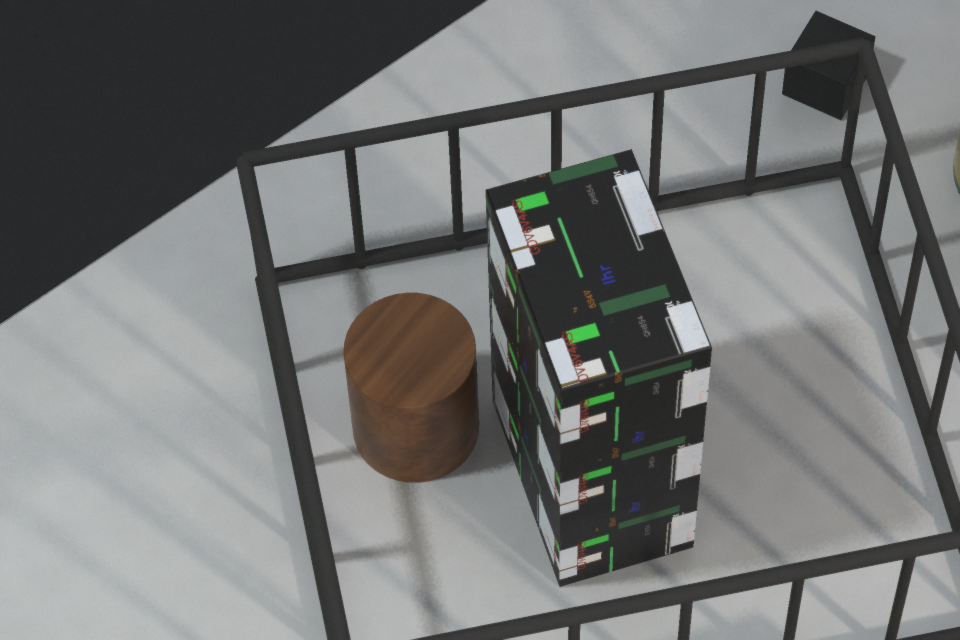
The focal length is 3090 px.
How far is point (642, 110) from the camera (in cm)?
149.0
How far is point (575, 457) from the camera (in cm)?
126.0
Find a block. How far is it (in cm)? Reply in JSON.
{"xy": [824, 77], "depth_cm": 146.2}
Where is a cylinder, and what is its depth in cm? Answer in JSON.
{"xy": [412, 386], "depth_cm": 133.5}
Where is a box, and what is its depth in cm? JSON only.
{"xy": [596, 365], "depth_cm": 121.1}
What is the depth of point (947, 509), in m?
1.373
